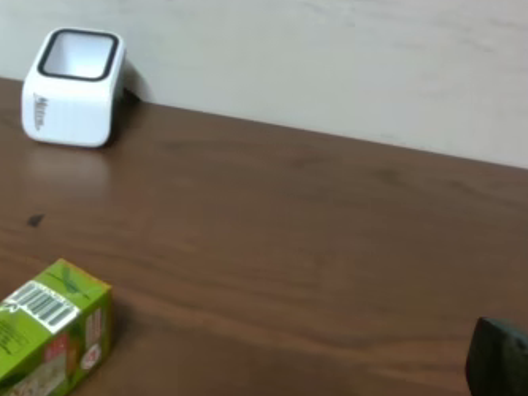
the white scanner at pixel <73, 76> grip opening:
3.5 inches
